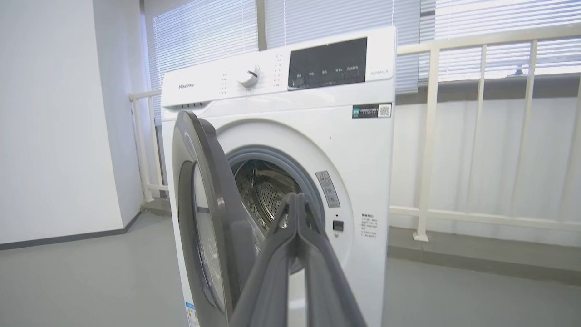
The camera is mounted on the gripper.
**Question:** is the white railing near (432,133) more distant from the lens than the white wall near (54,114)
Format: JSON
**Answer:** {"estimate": false}

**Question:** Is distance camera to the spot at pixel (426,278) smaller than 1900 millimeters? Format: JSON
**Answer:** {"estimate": true}

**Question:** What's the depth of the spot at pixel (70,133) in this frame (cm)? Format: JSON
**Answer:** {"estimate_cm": 137.1}

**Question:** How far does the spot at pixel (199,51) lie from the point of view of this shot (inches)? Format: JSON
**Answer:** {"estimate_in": 61.5}

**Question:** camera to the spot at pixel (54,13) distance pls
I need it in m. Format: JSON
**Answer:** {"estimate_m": 1.250}

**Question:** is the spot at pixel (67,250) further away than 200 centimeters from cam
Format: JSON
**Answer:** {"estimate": false}

